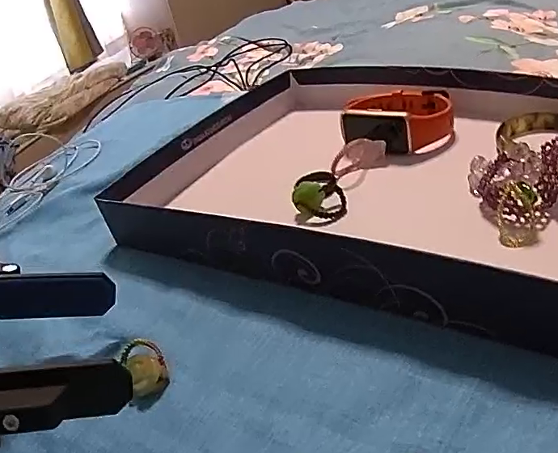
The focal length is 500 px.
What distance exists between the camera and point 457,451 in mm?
119

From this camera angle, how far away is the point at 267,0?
2.793 metres

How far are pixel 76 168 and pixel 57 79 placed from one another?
2.262 metres

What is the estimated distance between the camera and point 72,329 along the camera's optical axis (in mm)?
227

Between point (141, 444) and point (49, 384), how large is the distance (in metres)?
0.044

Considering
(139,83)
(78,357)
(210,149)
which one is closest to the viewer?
(78,357)

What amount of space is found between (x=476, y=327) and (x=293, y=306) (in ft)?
0.233

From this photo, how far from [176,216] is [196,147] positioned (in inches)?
4.35

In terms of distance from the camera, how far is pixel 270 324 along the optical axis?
0.185m

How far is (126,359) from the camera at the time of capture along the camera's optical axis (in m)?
0.185

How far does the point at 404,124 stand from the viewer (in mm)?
254

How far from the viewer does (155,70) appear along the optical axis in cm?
116.3

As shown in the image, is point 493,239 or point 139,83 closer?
point 493,239

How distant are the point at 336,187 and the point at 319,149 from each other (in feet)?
0.227

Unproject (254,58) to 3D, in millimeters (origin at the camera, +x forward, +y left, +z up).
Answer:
(1034, 67, 364)

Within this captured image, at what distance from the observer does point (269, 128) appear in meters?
0.358

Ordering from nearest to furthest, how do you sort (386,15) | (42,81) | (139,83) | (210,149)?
1. (210,149)
2. (386,15)
3. (139,83)
4. (42,81)

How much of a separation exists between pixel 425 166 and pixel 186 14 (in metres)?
2.529

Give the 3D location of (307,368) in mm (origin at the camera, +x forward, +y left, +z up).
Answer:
(161, -9, -47)

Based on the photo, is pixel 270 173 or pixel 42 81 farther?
pixel 42 81

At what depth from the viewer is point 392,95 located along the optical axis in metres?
0.305

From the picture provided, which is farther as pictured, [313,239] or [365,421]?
[313,239]

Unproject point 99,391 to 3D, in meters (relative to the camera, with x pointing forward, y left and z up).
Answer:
(0.137, 0.056, -0.045)
